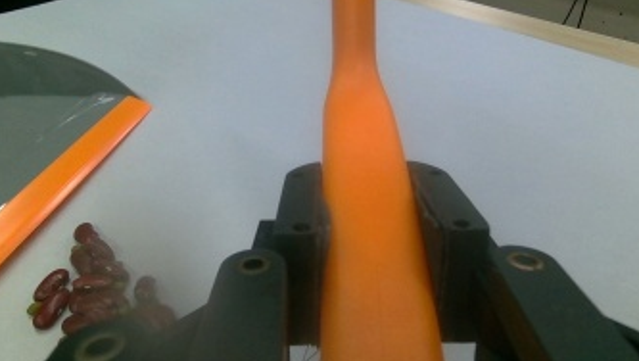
The extra depth of point (626, 43) over point (271, 150) is 14 cm.
From where the picture was taken, point (323, 277) is about 8 cm away.
The z-distance from the camera to point (279, 137) is 25 cm.
From where the picture was taken, point (332, 344) is about 7 cm away.
Comparing point (256, 93) and point (246, 196), the smaller distance from the camera belongs to point (246, 196).
